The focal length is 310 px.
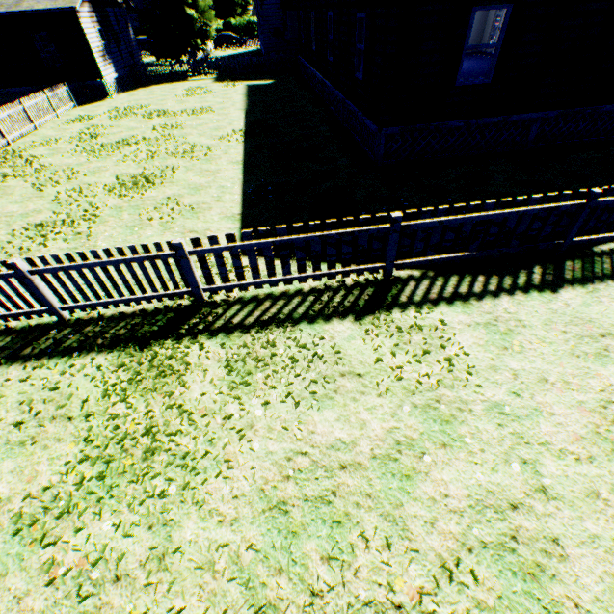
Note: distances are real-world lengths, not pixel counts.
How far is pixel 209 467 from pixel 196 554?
2.68 feet

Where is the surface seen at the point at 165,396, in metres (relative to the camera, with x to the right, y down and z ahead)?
(-1.99, 1.26, 4.34)

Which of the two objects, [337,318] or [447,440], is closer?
[447,440]

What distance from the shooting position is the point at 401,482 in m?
3.42

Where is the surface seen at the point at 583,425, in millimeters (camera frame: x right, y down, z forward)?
(3359, 1440, 3744)

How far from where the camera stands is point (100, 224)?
8.16 meters

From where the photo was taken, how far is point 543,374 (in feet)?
14.0

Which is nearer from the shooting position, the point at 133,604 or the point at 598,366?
the point at 133,604

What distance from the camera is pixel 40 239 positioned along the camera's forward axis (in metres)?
7.76

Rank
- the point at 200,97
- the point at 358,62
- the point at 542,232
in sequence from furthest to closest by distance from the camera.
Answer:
the point at 200,97 > the point at 358,62 > the point at 542,232

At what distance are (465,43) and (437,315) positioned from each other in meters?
7.77

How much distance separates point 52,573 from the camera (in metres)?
3.03

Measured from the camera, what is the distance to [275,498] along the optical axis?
337 cm

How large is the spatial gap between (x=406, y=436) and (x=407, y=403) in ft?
1.46

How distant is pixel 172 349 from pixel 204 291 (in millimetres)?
1212

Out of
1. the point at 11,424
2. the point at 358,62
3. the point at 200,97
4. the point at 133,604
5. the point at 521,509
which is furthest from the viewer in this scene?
the point at 200,97

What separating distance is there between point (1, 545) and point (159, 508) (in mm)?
1603

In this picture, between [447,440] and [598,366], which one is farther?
[598,366]

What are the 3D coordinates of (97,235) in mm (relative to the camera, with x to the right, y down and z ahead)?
(-5244, -1787, 7735)

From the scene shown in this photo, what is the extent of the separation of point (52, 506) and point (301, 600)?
289cm

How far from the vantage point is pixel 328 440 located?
3.79 metres

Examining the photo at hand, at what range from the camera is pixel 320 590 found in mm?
2828

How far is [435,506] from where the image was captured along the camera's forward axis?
3240 mm
